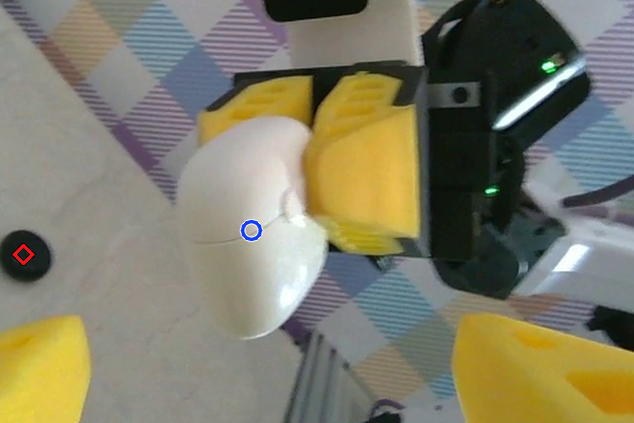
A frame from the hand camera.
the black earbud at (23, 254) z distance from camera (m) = 0.460
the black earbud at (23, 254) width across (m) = 0.048
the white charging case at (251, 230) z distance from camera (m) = 0.101
